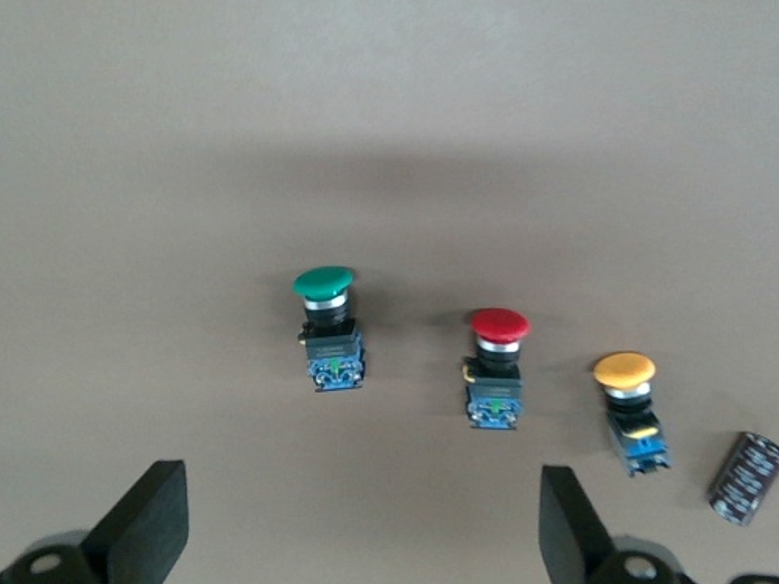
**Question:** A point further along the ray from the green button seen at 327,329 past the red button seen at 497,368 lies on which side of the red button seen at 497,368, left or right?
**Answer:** right

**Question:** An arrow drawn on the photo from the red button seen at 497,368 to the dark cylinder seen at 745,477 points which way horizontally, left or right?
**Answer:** right

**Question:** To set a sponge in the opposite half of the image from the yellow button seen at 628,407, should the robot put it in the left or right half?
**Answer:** left

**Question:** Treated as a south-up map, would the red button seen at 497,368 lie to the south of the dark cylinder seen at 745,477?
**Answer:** yes

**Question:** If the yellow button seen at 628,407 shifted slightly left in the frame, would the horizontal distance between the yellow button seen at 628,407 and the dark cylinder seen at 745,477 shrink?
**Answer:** no

